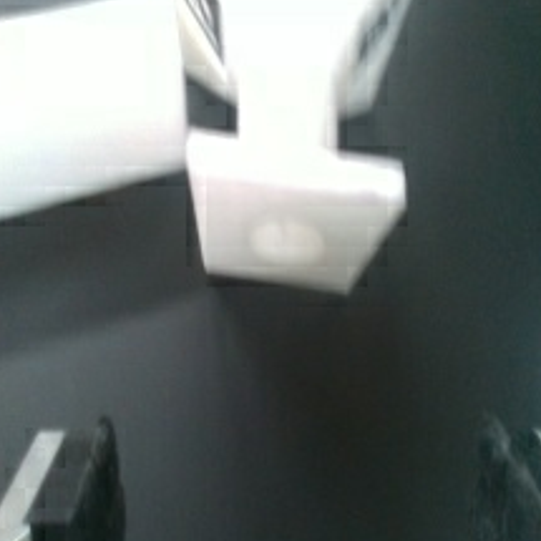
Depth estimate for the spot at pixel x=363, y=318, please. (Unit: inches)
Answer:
6.0
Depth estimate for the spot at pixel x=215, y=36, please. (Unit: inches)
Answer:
5.6
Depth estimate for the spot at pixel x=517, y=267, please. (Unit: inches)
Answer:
6.6
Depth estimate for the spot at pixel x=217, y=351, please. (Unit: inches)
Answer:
5.6
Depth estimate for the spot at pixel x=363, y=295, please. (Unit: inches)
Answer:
6.1
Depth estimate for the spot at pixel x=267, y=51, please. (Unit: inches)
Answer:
5.0
